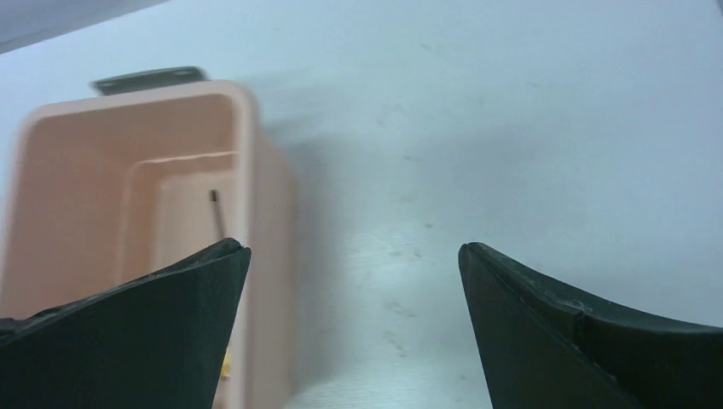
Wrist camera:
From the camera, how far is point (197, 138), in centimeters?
34.6 centimeters
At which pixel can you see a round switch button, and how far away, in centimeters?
Round switch button not visible
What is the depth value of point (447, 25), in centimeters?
40.4 centimeters
